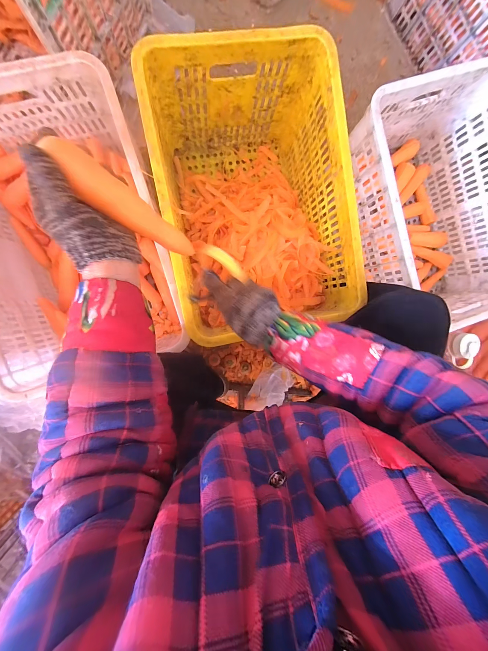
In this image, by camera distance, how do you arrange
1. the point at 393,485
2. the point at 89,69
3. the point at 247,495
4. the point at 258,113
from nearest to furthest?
the point at 393,485, the point at 247,495, the point at 89,69, the point at 258,113

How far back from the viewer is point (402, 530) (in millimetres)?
138

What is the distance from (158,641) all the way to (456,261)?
1.032 m

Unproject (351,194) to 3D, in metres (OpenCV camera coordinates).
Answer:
(0.204, -0.247, 0.461)

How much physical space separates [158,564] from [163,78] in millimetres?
688

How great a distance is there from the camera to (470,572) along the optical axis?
0.378ft

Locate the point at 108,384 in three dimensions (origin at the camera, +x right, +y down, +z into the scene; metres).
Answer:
(-0.126, 0.055, 0.227)

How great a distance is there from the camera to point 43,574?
0.475 feet

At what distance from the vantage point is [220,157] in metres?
0.696

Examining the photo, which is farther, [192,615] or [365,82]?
[365,82]

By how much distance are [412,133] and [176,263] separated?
30.46 inches

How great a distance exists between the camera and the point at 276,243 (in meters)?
0.564

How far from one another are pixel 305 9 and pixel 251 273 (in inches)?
32.40

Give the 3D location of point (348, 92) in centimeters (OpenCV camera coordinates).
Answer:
(31.5, -70.2, 73.5)

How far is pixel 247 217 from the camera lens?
59.3 centimetres

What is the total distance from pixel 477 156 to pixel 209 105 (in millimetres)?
680

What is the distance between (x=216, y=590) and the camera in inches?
5.11

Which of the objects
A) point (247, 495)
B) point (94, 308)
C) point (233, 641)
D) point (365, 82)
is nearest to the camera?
point (233, 641)

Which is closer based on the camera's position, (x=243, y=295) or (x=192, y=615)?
(x=192, y=615)

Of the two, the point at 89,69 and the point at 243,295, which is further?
the point at 89,69

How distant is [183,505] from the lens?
178 millimetres

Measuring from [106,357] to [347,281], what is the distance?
0.469 meters

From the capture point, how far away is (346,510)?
0.176 m
